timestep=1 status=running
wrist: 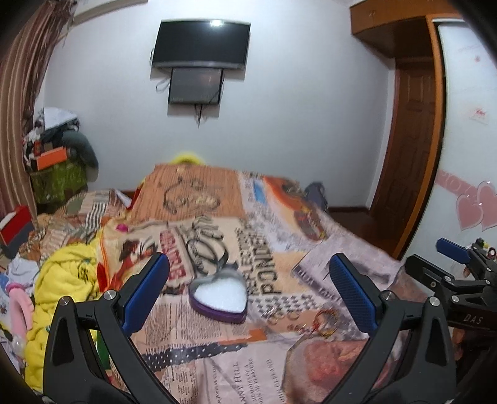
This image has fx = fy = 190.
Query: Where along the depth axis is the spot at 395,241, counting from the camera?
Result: It's roughly 63.5 inches from the lens.
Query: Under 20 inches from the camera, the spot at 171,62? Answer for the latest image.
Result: no
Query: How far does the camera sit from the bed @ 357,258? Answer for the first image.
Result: Around 16.2 inches.
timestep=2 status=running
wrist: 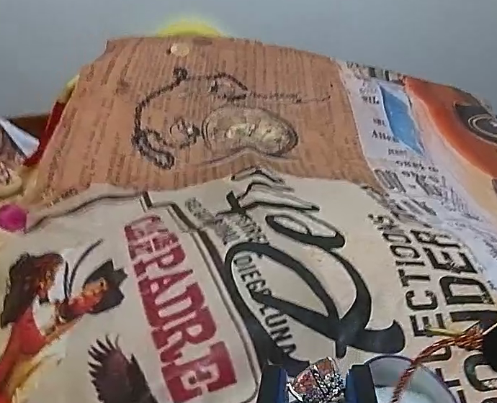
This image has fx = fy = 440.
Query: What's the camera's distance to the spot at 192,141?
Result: Close to 22.2 inches.
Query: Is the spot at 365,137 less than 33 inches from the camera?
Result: yes
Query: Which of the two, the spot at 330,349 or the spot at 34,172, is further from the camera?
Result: My answer is the spot at 34,172.
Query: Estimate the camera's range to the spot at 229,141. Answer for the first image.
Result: It's roughly 59.7 inches from the lens.
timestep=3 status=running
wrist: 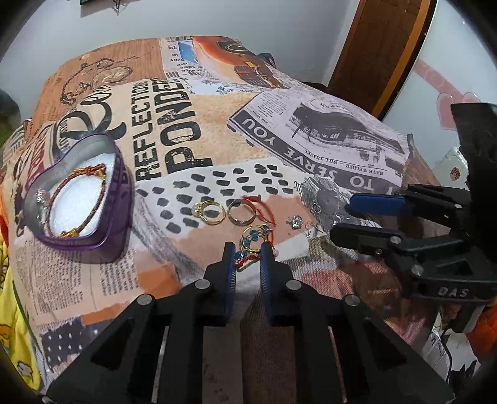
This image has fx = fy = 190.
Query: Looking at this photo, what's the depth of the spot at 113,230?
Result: Its depth is about 3.7 inches.
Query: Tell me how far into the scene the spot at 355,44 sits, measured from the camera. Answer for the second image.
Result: Roughly 55.5 inches from the viewpoint.
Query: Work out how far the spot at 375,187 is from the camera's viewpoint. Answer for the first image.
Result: Maybe 77.6 inches.
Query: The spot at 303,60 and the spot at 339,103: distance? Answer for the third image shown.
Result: roughly 69.9 inches
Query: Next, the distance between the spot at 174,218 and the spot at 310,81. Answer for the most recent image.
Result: About 87.8 inches apart.
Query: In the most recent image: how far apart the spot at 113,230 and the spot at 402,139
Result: Estimated: 14.4 inches.
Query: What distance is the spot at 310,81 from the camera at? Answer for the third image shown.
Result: Its depth is about 69.1 inches.
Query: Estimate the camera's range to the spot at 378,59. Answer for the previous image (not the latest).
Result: The camera is 56.6 inches from the spot at 378,59.
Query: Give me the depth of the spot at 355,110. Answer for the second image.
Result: The spot at 355,110 sits about 26.4 inches away.
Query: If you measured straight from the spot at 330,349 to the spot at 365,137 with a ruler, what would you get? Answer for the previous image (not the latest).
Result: Somewhere around 17.1 inches.
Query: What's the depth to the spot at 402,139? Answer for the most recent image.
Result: Maybe 8.6 inches.
